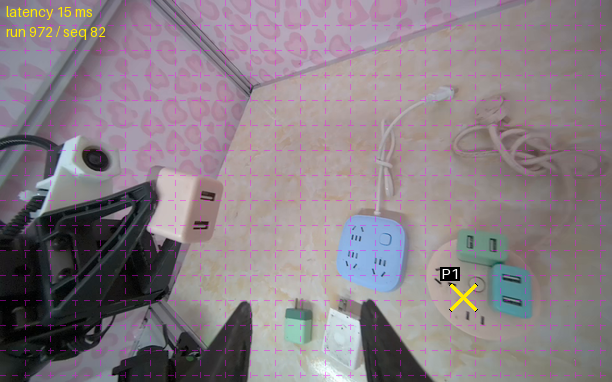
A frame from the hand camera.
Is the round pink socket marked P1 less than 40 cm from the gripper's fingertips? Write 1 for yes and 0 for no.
1
